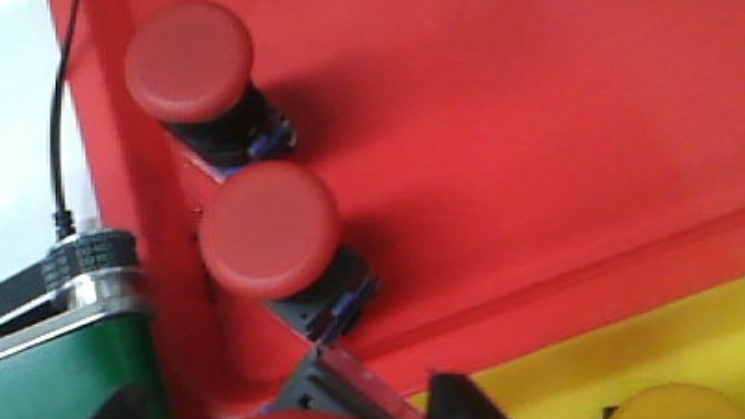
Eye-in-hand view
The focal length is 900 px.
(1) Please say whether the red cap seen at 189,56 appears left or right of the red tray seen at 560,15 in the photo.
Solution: Left.
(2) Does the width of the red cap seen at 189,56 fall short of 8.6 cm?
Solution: Yes.
